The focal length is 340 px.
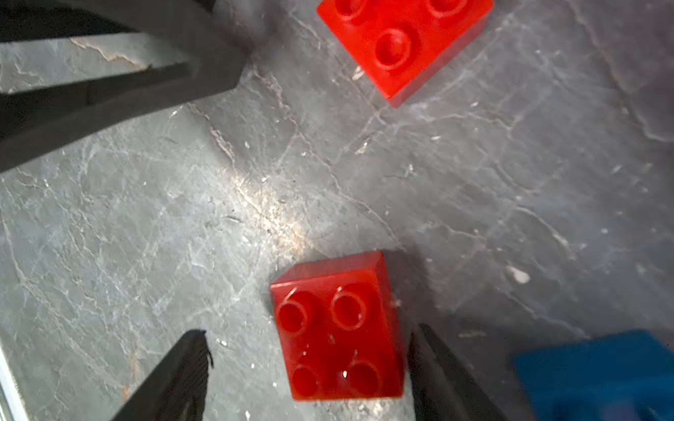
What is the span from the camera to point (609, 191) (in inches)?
3.70

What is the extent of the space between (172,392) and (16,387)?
0.156 m

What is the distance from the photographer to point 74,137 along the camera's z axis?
7.5 centimetres

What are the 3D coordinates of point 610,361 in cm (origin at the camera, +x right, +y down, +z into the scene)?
(6.3, 3.2, 9.0)

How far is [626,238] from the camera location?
3.73 inches

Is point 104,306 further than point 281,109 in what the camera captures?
Yes

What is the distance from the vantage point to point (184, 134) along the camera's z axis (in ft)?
0.402

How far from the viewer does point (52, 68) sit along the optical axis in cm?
13.6

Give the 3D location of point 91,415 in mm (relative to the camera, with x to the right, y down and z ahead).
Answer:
(-109, 84, 151)

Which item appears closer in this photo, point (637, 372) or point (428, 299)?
point (637, 372)

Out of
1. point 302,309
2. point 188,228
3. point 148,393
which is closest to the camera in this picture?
point 148,393

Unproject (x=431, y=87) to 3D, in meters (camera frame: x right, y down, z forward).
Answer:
(0.028, -0.035, 0.100)

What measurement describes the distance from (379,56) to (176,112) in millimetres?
83

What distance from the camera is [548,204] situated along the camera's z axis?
0.320 ft

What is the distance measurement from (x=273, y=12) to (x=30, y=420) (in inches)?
8.28

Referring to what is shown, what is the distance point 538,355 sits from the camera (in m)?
0.101

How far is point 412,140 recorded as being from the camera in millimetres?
103

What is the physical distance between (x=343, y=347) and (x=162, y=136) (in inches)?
3.84

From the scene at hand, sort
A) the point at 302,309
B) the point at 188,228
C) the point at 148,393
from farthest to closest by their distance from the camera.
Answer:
the point at 188,228 → the point at 302,309 → the point at 148,393

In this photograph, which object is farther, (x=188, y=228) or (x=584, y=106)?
(x=188, y=228)

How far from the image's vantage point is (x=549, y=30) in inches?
3.60

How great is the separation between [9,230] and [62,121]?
0.131 metres

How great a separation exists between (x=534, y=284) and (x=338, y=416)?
7.2cm
